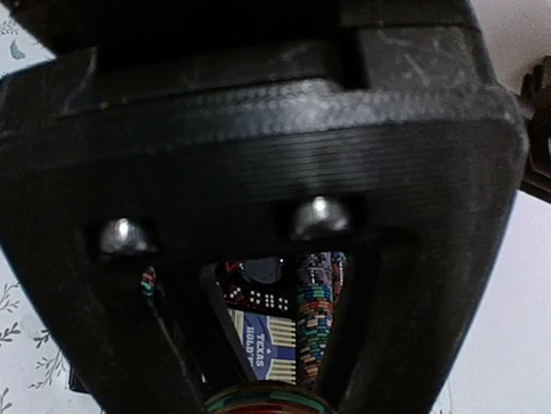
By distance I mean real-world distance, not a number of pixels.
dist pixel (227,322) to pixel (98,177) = 6.1cm
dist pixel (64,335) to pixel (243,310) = 30.0cm
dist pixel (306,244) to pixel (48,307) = 3.0cm
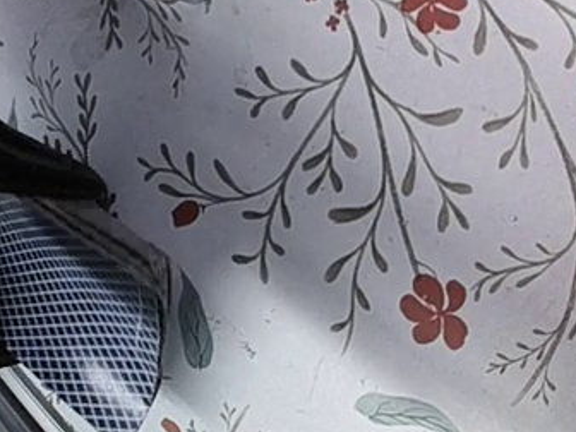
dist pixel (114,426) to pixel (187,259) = 5.4cm
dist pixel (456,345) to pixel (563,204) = 4.1cm
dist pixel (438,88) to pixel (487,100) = 1.2cm
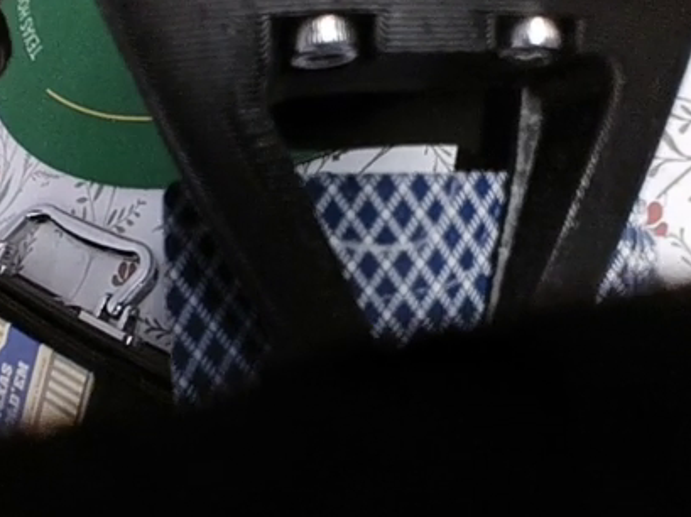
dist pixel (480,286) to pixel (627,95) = 3.5cm
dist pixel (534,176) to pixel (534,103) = 0.9cm
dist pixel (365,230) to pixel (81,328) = 18.8cm
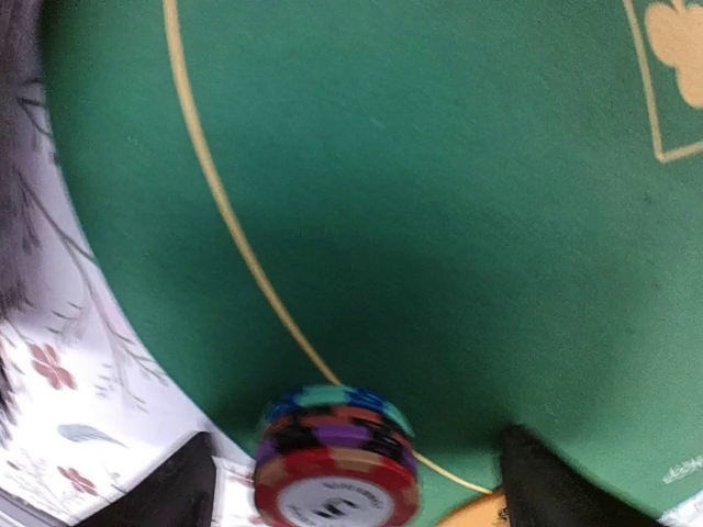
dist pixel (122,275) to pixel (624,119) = 12.0cm
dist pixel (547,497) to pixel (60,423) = 14.8cm
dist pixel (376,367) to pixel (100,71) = 9.1cm
